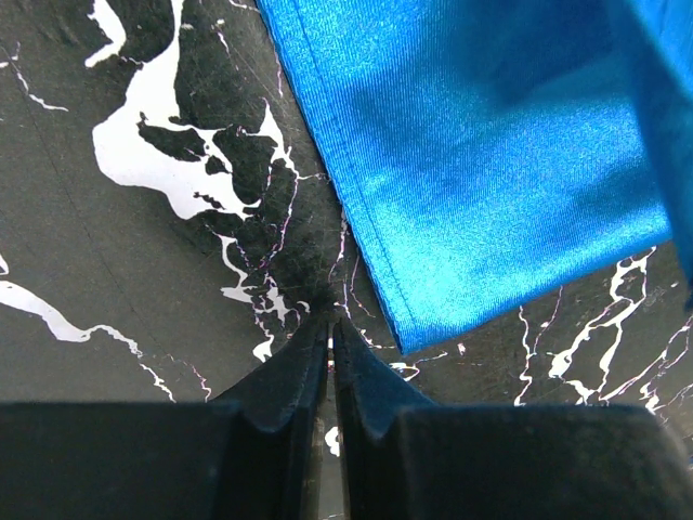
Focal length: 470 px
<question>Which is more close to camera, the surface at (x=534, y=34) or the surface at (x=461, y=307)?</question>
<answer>surface at (x=534, y=34)</answer>
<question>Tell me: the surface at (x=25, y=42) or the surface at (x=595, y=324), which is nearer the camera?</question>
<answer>surface at (x=25, y=42)</answer>
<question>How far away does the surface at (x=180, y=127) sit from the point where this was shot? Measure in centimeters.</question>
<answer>10.1</answer>
